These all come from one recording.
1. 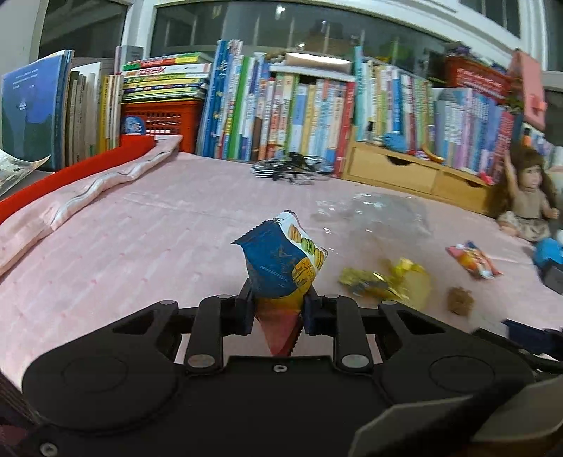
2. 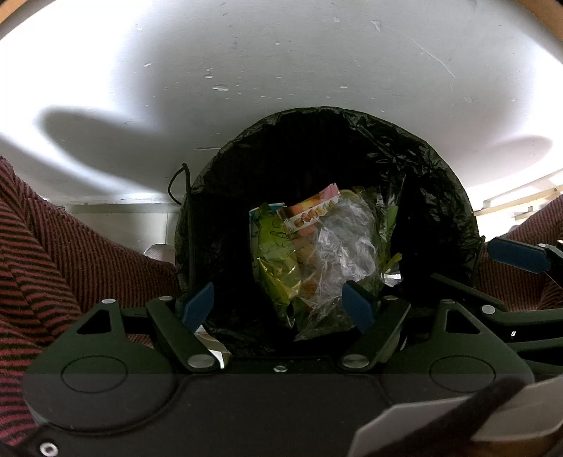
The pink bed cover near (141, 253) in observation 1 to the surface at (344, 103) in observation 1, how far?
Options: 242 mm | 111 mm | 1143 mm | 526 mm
526 mm
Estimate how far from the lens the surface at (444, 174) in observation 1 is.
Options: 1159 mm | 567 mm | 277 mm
567 mm
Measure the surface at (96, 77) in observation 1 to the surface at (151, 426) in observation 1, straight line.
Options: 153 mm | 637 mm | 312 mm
637 mm
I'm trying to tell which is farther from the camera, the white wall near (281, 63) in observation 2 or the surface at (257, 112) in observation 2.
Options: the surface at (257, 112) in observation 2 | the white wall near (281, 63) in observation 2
the surface at (257, 112) in observation 2
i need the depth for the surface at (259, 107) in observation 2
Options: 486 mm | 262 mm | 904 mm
262 mm
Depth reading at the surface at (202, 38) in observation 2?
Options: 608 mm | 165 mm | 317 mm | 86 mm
165 mm
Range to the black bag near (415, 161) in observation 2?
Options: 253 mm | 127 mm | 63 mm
253 mm
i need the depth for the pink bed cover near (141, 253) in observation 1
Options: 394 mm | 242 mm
242 mm
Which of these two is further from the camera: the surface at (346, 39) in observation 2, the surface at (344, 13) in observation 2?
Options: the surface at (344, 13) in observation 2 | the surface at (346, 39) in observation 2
the surface at (346, 39) in observation 2
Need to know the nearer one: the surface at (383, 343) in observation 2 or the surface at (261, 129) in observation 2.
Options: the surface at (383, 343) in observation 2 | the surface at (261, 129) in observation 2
the surface at (383, 343) in observation 2
